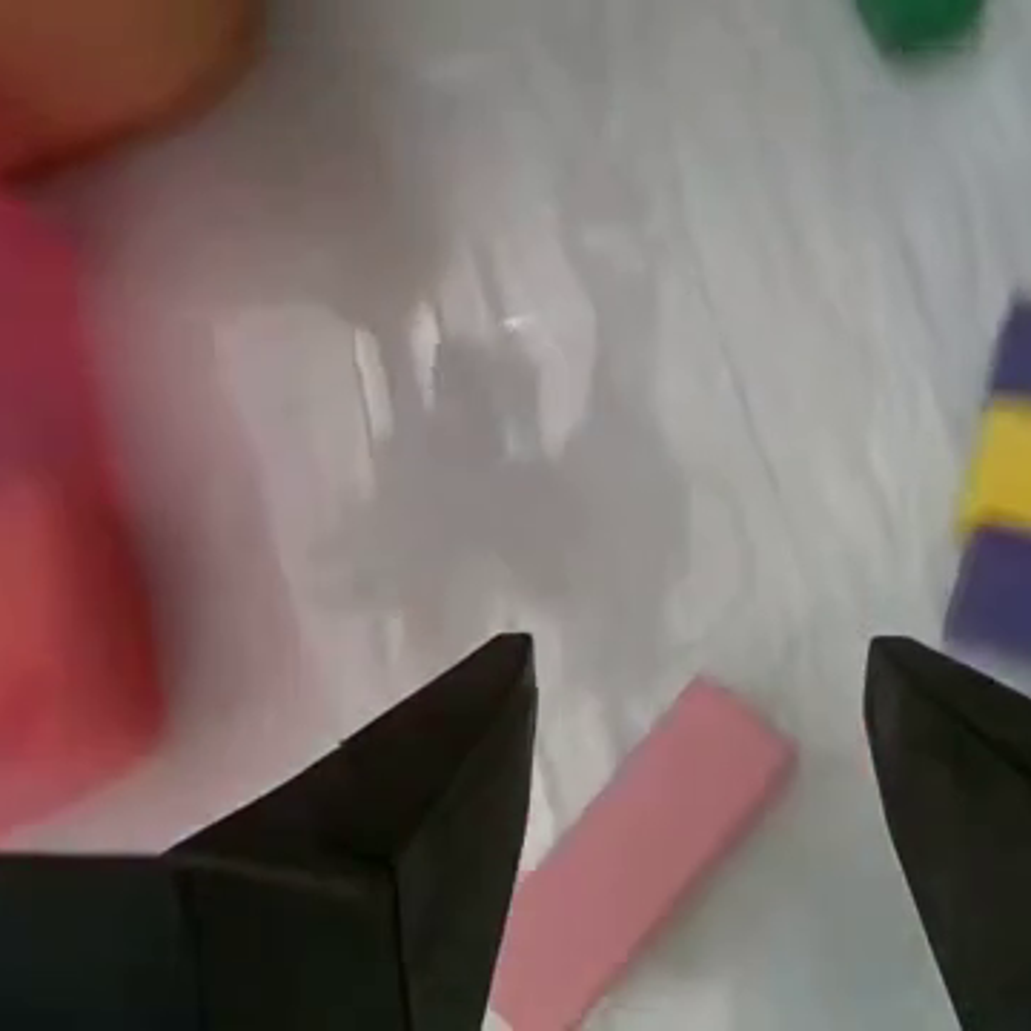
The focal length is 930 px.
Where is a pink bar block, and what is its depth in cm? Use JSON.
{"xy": [705, 771], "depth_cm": 17.8}
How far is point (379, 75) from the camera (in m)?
0.266
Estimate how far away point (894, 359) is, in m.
0.211
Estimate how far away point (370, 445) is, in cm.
23.2
